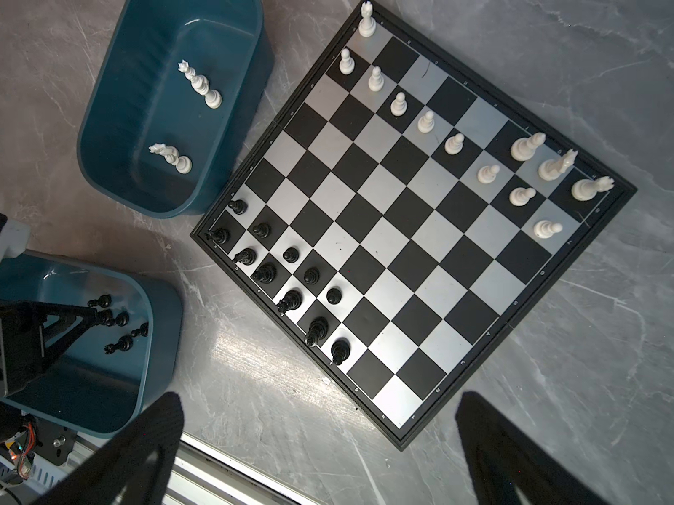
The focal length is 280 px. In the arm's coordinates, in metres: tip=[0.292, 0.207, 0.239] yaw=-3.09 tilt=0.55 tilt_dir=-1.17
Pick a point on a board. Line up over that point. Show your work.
Board: at (439, 264)
Where the gripper would land: (356, 305)
Error right in the picture: about 0.082 m
Error up in the picture: about 0.041 m
Picture right, in the arm's axes = (cos(yaw), sin(yaw)) = (cos(-3.09), sin(-3.09)) = (-0.999, -0.052)
Picture up, in the arm's axes = (-sin(yaw), cos(yaw)) = (0.052, -0.999)
Move = error right * picture right + error up * picture up = 0.082 * (-0.999, -0.052) + 0.041 * (0.052, -0.999) = (-0.080, -0.045) m
New position = tip + move = (0.292, 0.207) + (-0.080, -0.045) = (0.212, 0.162) m
Distance to move = sqrt((-0.080)^2 + (-0.045)^2) = 0.092 m
Lined up before the move (within 0.02 m)? 0.092 >= 0.02, so no
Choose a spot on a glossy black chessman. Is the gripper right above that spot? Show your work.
Glossy black chessman: at (265, 274)
Where the gripper would land: (356, 305)
Error right in the picture: about -0.097 m
Error up in the picture: about 0.030 m
Picture right, in the arm's axes = (cos(yaw), sin(yaw)) = (cos(-3.09), sin(-3.09)) = (-0.999, -0.052)
Picture up, in the arm's axes = (-sin(yaw), cos(yaw)) = (0.052, -0.999)
Move = error right * picture right + error up * picture up = -0.097 * (-0.999, -0.052) + 0.030 * (0.052, -0.999) = (0.098, -0.025) m
New position = tip + move = (0.292, 0.207) + (0.098, -0.025) = (0.390, 0.182) m
Distance to move = sqrt(0.098^2 + (-0.025)^2) = 0.101 m
Lined up (within 0.02 m)? 0.101 >= 0.02, so no
